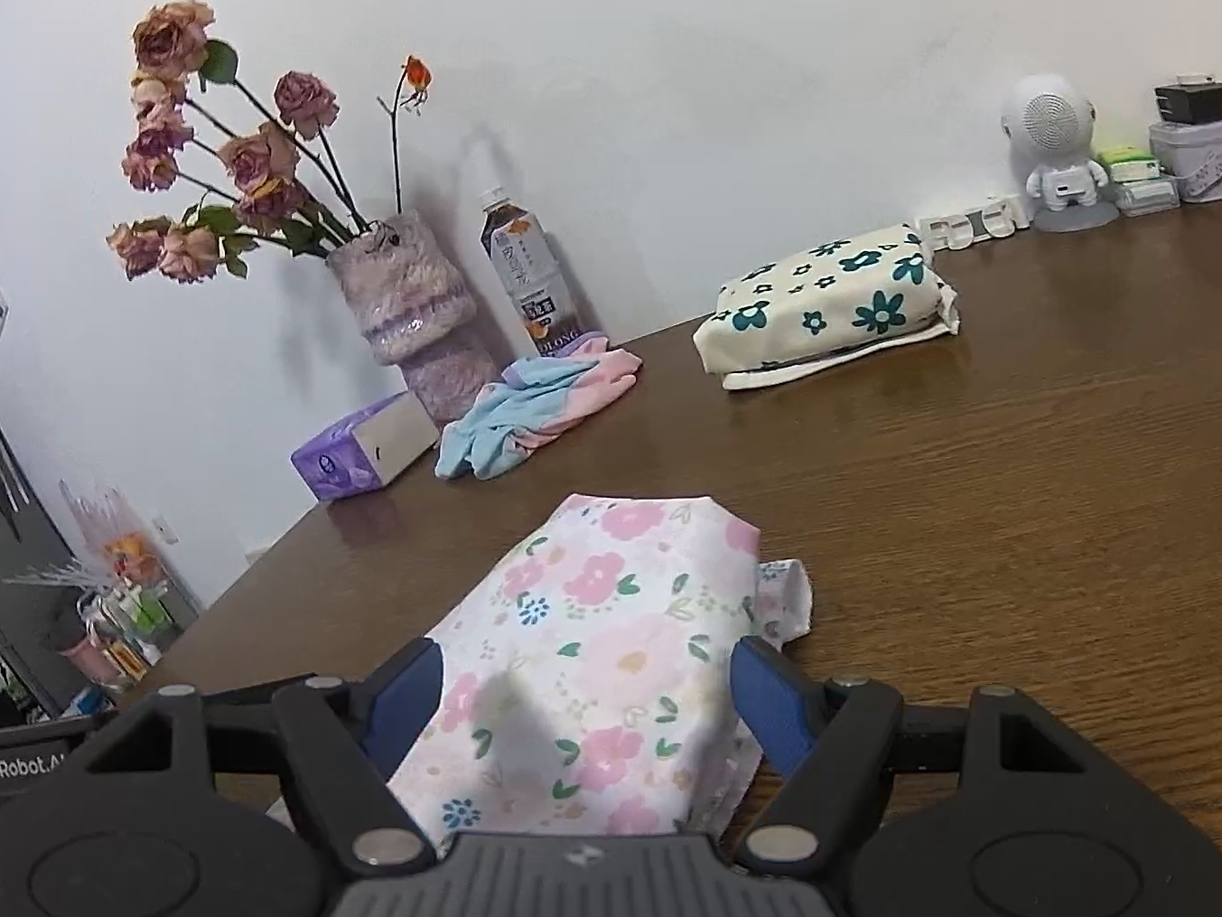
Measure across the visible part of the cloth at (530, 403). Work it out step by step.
Actual span ≈ 18.7 cm
Endpoints: (436, 466), (612, 349)
Span in pixels = √((612 − 436)² + (466 − 349)²) = 211 px
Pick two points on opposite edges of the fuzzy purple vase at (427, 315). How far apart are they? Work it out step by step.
Actual span ≈ 13.0 cm
Endpoints: (370, 347), (470, 292)
Span in pixels = √((470 − 370)² + (347 − 292)²) = 114 px
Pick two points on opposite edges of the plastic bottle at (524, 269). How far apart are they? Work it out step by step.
Actual span ≈ 6.0 cm
Endpoints: (501, 282), (553, 255)
Span in pixels = √((553 − 501)² + (282 − 255)²) = 59 px
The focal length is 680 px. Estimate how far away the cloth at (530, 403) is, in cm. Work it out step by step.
Depth = focal length × actual span ÷ span in pixels = 680 × 18.7 ÷ 211 = 60.3 cm
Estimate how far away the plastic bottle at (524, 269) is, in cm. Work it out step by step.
Depth = focal length × actual span ÷ span in pixels = 680 × 6.0 ÷ 59 = 69.2 cm
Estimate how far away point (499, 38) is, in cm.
59.8
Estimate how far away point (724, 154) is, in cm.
58.9
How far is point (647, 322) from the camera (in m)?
0.724
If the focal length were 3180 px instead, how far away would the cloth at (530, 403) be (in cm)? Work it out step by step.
Depth = focal length × actual span ÷ span in pixels = 3180 × 18.7 ÷ 211 = 281.8 cm
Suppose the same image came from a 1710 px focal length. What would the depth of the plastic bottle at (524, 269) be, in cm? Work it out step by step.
Depth = focal length × actual span ÷ span in pixels = 1710 × 6.0 ÷ 59 = 173.9 cm
